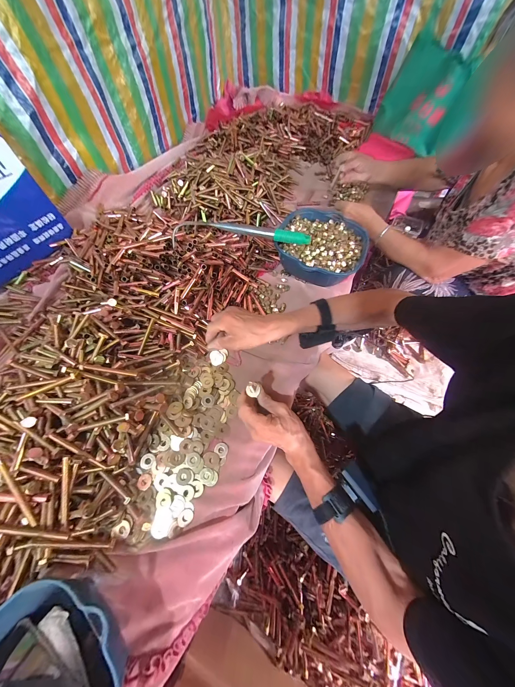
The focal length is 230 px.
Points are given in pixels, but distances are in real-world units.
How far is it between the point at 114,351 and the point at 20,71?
30.12 inches

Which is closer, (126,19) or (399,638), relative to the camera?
(399,638)

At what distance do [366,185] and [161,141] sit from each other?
33.58 inches

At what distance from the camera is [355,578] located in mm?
292

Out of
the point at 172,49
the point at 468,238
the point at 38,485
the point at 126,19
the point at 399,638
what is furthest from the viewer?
the point at 172,49

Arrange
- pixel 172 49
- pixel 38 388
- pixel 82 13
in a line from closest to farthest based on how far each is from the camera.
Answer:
pixel 38 388
pixel 82 13
pixel 172 49

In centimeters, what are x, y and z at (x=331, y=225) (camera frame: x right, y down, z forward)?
(19.7, -31.5, 60.4)

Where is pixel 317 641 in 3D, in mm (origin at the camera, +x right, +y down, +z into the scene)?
(134, 669, 506)

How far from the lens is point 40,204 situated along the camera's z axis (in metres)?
0.602

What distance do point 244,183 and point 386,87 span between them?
2.870 feet

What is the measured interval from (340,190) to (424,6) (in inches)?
25.17

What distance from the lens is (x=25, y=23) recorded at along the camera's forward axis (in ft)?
1.765

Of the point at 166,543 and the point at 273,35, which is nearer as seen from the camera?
the point at 166,543

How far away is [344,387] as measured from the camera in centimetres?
56.3

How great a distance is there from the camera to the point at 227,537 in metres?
0.356

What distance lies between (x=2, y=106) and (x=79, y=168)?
19.7cm

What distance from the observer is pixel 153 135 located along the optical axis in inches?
35.87

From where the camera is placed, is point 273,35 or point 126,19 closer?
point 126,19

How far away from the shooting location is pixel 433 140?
94.3cm

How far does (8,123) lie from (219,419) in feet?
3.121

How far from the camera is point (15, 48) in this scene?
54.2 centimetres

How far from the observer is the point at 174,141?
100.9cm

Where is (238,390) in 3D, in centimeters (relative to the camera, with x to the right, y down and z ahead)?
(-3.9, 9.7, 46.4)
